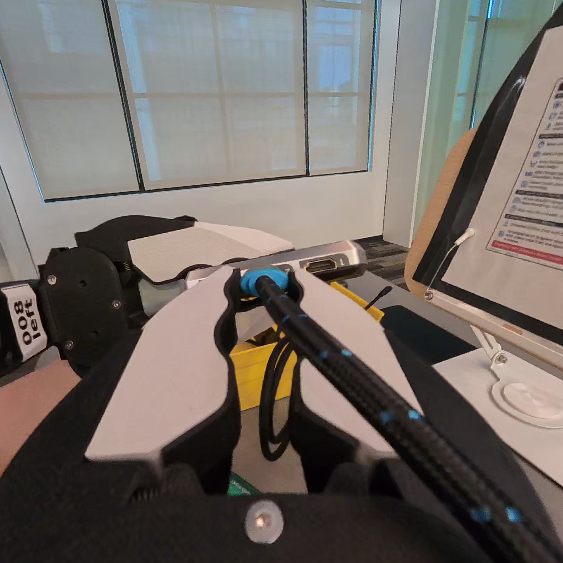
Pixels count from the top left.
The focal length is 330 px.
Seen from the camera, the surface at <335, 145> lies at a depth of 131.3 inches.
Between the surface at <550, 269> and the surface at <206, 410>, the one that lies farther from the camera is the surface at <550, 269>.
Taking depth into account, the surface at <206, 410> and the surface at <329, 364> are 1.1 inches apart.
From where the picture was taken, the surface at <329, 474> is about 2.8 inches away.
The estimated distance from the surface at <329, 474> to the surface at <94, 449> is 1.9 inches.
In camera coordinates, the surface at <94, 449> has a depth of 2.4 inches.
